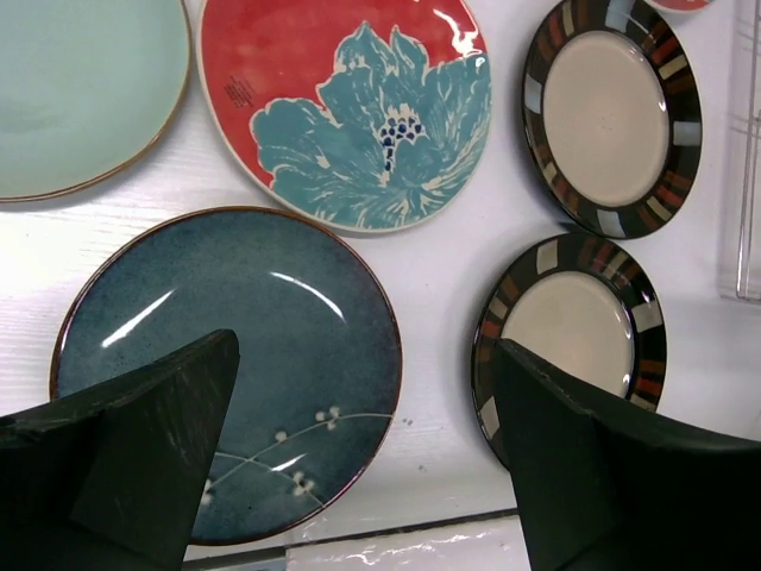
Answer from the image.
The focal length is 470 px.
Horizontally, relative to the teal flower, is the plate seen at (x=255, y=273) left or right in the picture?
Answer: Left
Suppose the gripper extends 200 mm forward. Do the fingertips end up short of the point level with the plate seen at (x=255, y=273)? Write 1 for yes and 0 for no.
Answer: 0
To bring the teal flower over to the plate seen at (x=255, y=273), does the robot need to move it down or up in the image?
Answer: Down
